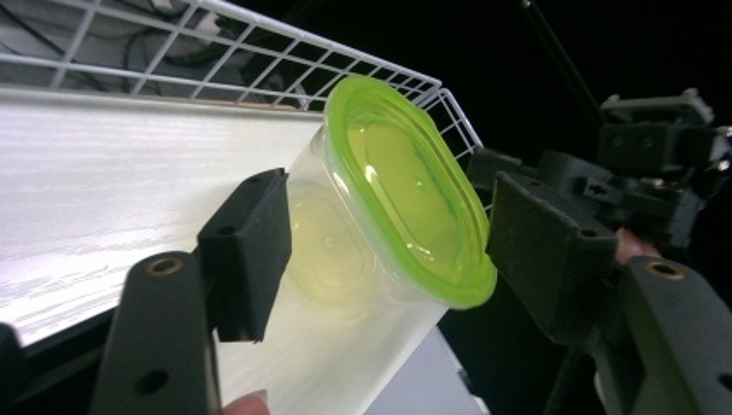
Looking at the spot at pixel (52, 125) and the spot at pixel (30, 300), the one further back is the spot at pixel (52, 125).
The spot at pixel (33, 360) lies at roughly 0.063 metres from the camera.
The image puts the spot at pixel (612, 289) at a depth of 0.079 metres.
